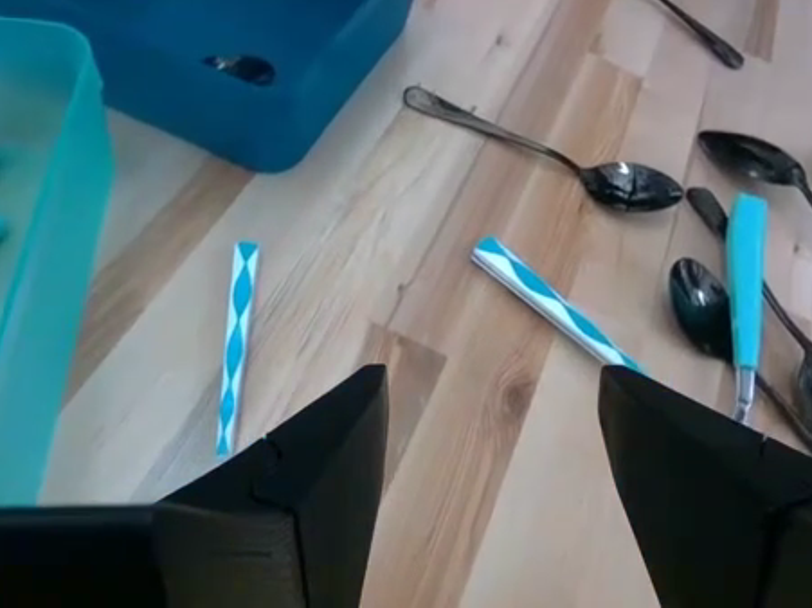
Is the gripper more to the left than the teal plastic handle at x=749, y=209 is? Yes.
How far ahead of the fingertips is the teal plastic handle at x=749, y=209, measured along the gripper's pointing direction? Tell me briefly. Looks like 229 millimeters.
